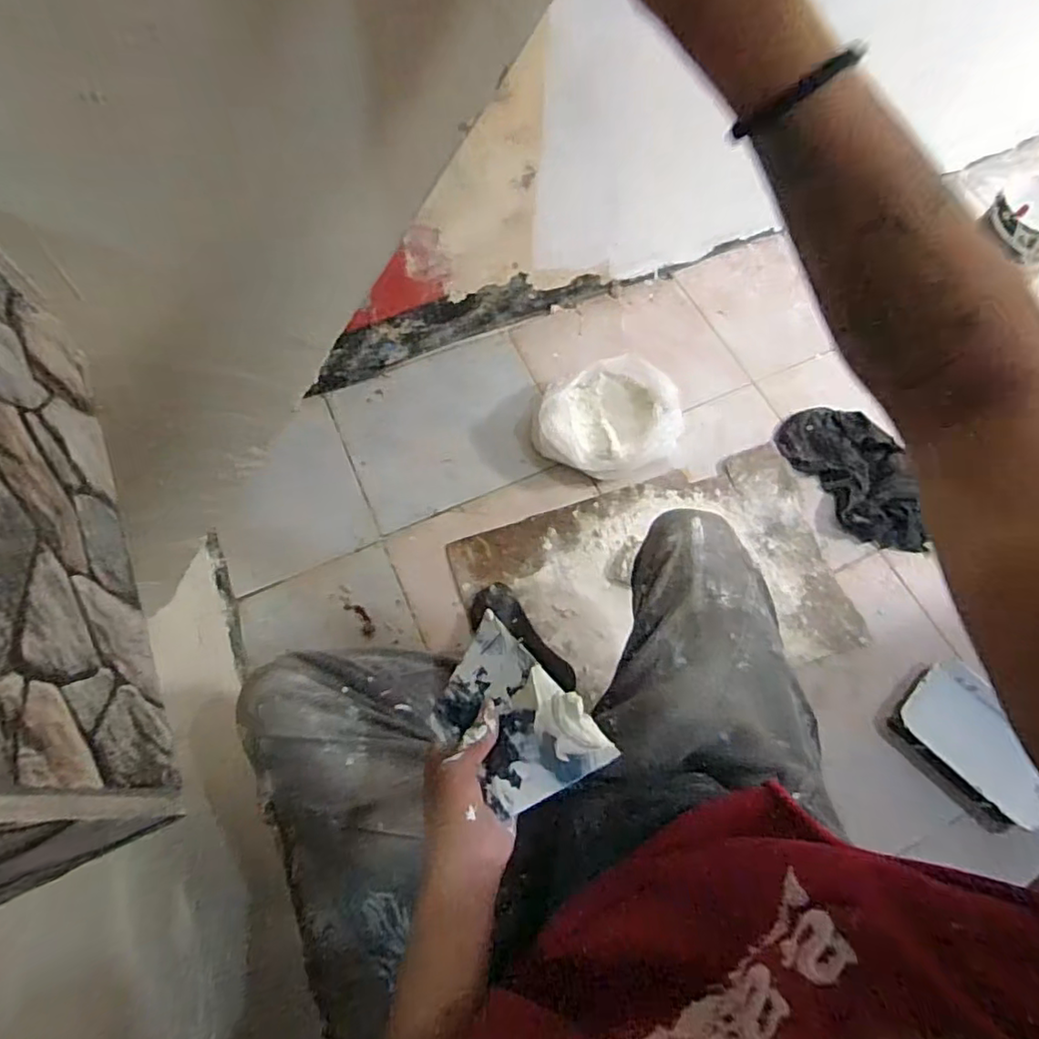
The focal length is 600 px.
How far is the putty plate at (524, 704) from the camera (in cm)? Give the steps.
Opposite edges: (484, 612), (605, 766)
Physical span ≈ 14.7 cm
Span in pixels = √((605 − 484)² + (766 − 612)²) = 196 px
Depth = focal length × physical span ÷ span in pixels = 600 × 14.7 ÷ 196 = 45.0 cm
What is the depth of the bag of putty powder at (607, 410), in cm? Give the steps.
Opposite edges: (531, 421), (684, 421)
Physical span ≈ 28.8 cm
Span in pixels = 684 − 531 = 153 px
Depth = focal length × physical span ÷ span in pixels = 600 × 28.8 ÷ 153 = 112.9 cm
